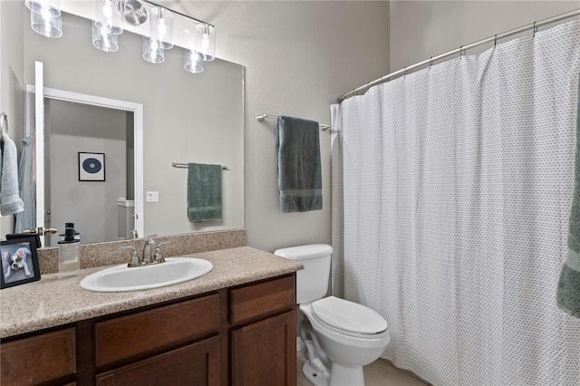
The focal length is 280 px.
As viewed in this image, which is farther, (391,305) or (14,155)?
(391,305)

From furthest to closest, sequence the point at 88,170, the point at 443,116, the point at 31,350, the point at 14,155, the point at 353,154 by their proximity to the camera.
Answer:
the point at 353,154 → the point at 443,116 → the point at 88,170 → the point at 14,155 → the point at 31,350

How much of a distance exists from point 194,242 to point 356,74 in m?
1.92

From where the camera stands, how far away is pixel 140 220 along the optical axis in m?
1.44

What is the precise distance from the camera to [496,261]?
140cm

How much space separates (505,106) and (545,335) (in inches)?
41.7

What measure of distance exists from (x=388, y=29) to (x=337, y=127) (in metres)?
1.30

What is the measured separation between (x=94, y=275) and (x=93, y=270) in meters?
0.13

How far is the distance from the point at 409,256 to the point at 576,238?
114cm

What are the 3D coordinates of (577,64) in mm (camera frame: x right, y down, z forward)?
(1181, -526, 1156)

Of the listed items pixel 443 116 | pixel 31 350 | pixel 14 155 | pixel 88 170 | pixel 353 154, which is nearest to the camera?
pixel 31 350

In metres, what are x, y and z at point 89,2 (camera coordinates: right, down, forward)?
(-0.94, -0.90, 1.33)

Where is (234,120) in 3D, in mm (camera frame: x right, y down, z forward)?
(-350, -453, 1771)

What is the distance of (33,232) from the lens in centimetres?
118

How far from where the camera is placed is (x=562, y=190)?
3.95 ft

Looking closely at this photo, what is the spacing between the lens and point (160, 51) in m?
1.48

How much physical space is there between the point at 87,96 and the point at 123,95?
0.49 feet

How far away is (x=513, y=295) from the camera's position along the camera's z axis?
1337 millimetres

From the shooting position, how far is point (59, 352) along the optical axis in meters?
0.82

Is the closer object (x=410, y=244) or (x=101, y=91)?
(x=101, y=91)

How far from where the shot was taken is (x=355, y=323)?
5.20ft

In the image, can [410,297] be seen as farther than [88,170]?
Yes

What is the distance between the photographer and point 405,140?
180 centimetres
